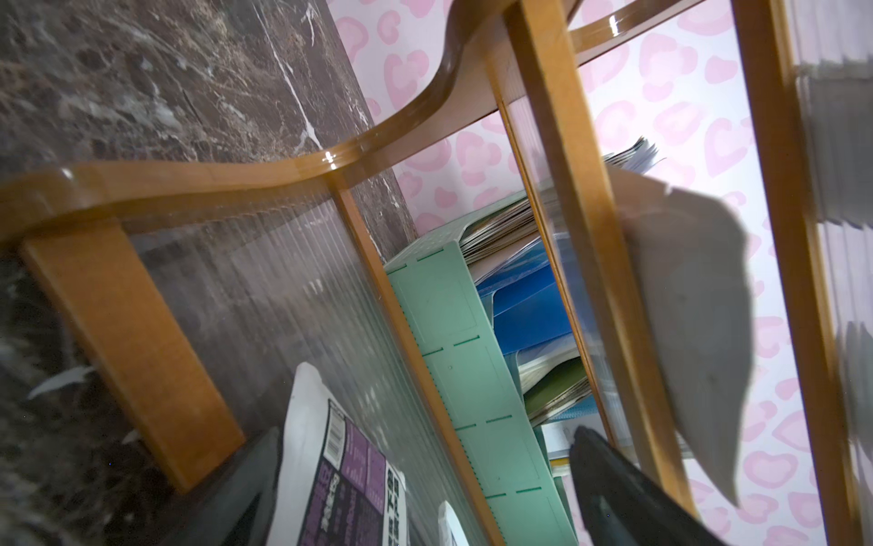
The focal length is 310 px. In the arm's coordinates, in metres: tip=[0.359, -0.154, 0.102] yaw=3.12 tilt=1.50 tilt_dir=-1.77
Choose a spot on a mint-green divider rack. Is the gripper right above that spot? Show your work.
Mint-green divider rack: at (428, 274)
Going straight down, the gripper lands at: (426, 445)
Error right in the picture: about 0.054 m
Error up in the picture: about 0.153 m
Picture right, in the arm's axes = (cos(yaw), sin(yaw)) = (cos(3.12), sin(3.12)) = (-1.000, 0.022)
Picture up, in the arm's axes = (-sin(yaw), cos(yaw)) = (-0.022, -1.000)
Move = error right * picture right + error up * picture up = 0.054 * (-1.000, 0.022) + 0.153 * (-0.022, -1.000) = (-0.057, -0.152) m
New position = tip + move = (0.359, -0.154) + (-0.057, -0.152) = (0.302, -0.306) m
Distance to move = sqrt((-0.057)^2 + (-0.152)^2) = 0.162 m
Lined up (within 0.02 m)? 0.162 >= 0.02, so no
